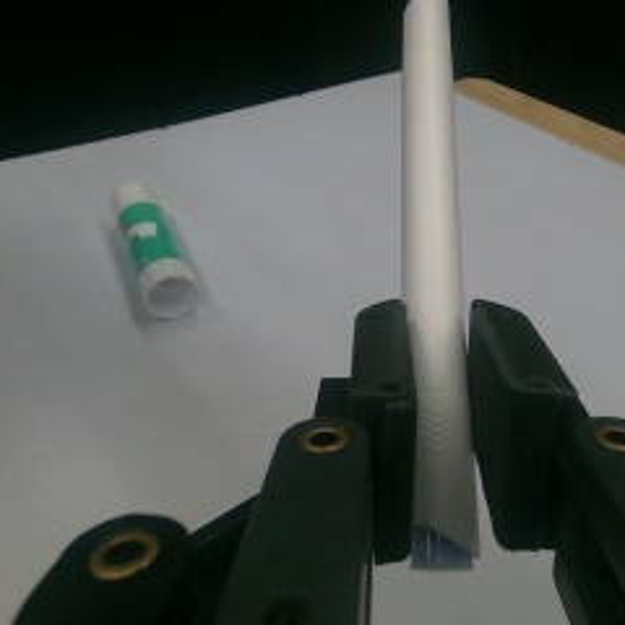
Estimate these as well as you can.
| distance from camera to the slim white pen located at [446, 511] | 8.3cm |
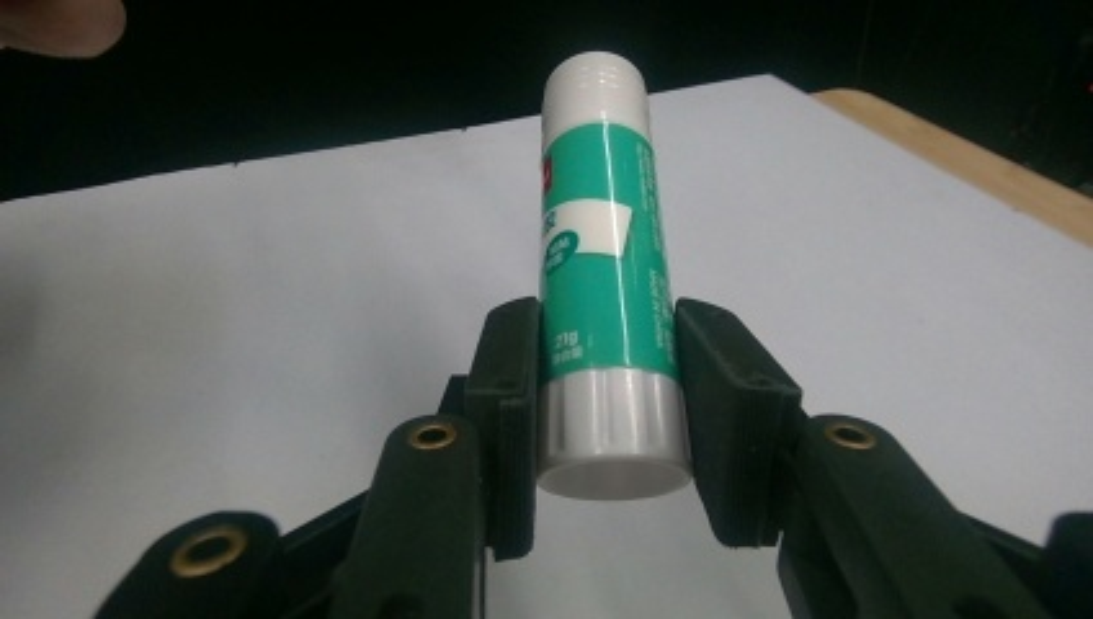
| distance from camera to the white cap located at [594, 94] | 10.5cm |
